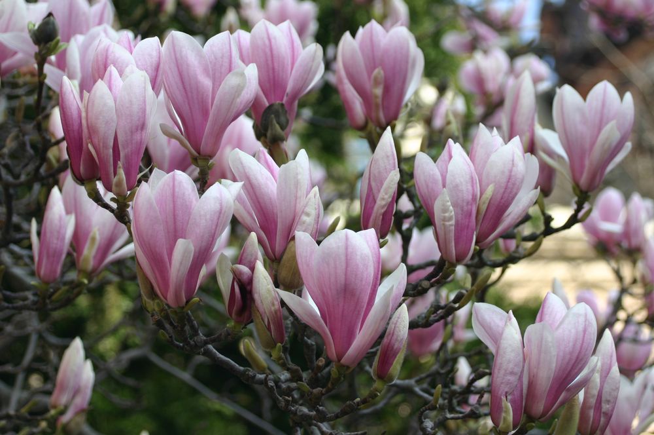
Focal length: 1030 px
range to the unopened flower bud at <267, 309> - 63.1 cm
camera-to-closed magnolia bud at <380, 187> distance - 68.6 cm
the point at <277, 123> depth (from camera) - 74.4 cm
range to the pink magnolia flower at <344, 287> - 60.5 cm
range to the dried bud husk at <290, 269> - 64.9 cm
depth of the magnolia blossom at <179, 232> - 62.4 cm
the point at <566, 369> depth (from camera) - 63.9 cm
